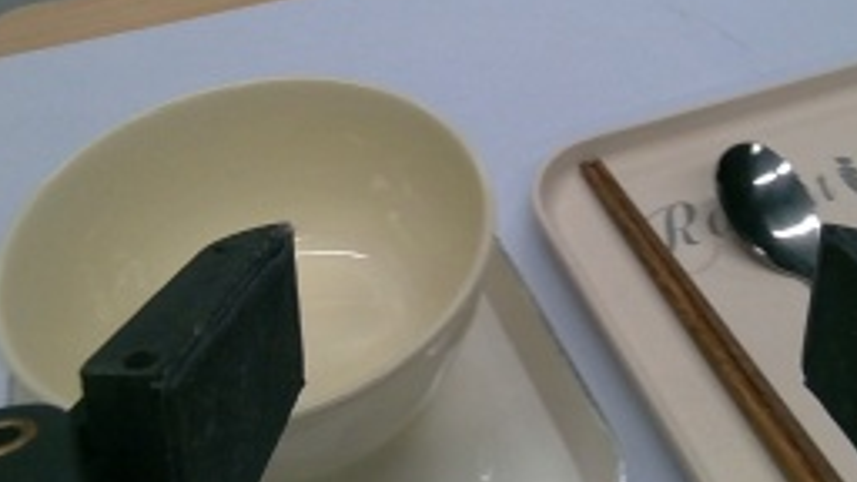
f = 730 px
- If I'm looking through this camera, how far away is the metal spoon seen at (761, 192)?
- 25.0 centimetres
